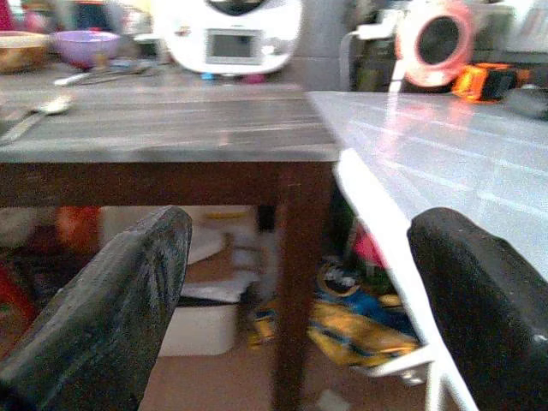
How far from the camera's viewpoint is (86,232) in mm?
1010

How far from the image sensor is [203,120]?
19.24 inches

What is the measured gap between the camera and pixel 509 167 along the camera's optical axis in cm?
38.1

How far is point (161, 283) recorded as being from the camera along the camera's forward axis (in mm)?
79

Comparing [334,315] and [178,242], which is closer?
[178,242]

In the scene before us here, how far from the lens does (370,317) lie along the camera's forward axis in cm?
81.5

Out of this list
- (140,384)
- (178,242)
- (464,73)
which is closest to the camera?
(140,384)

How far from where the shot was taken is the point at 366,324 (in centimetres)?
80.5

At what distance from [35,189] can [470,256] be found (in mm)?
503

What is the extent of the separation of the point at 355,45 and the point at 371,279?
594mm

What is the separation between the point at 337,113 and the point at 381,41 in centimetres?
32.7

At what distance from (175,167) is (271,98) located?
0.261 m

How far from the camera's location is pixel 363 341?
0.785 meters

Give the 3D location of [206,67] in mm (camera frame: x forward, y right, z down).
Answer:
(727, -140, -282)

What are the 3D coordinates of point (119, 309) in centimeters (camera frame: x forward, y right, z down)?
(6.1, -2.7, 1.9)

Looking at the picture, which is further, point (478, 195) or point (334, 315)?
point (334, 315)

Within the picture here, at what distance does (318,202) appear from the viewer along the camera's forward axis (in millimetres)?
476

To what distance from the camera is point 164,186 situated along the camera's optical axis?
453 millimetres

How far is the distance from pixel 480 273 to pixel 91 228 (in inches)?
43.38

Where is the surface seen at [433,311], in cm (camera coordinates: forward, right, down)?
(9.1, 4.2, 2.9)

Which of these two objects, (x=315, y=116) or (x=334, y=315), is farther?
(x=334, y=315)

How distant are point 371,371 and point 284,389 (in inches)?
8.26

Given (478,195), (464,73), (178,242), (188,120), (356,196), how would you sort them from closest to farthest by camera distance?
(178,242), (478,195), (356,196), (188,120), (464,73)
